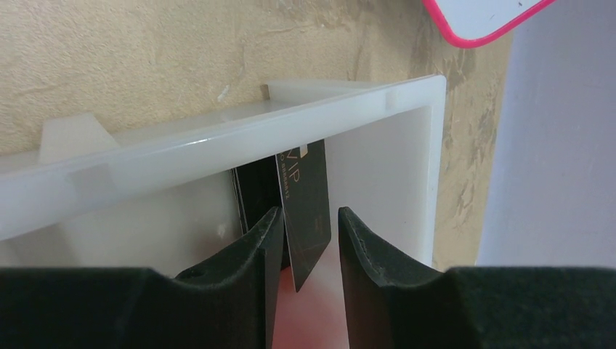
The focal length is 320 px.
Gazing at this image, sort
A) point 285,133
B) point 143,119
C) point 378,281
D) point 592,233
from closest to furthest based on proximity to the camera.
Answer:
point 378,281, point 285,133, point 143,119, point 592,233

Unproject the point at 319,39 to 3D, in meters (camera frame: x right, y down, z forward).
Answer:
(0.003, -0.078, 0.176)

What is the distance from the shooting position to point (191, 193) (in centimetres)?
15.1

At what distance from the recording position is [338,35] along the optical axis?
18.4 cm

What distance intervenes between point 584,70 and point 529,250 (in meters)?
0.222

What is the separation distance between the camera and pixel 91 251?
0.131 meters

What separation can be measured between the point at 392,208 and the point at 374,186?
0.014 m

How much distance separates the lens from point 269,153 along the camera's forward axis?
0.279 ft

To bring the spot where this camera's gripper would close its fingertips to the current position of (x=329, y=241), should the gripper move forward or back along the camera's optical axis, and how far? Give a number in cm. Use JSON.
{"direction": "forward", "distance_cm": 5.6}

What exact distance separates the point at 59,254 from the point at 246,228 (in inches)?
3.11

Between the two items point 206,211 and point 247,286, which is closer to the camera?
point 247,286

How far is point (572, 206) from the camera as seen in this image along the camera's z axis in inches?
13.92

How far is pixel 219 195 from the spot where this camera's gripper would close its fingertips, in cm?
4.8

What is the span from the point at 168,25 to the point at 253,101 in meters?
0.050

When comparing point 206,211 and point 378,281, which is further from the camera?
point 206,211

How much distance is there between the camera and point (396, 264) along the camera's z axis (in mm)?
79

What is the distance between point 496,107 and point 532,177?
104 mm

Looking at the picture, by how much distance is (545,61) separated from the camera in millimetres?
336

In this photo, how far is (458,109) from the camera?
293mm

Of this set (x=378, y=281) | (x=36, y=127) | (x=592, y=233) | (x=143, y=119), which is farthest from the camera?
(x=592, y=233)

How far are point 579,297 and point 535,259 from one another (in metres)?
0.459

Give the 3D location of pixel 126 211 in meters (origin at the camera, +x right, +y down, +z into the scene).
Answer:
(-0.081, 0.014, 0.135)

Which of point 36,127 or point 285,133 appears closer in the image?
point 285,133

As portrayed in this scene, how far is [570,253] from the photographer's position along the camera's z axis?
368 mm

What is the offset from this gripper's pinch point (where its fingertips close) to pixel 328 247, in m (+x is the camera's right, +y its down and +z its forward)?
(0.011, 0.029, 0.055)

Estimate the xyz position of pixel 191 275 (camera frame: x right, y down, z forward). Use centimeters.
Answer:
(-2.8, 2.2, 7.3)

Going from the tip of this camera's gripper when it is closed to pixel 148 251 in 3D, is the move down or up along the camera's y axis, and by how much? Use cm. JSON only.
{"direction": "down", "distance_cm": 1.8}
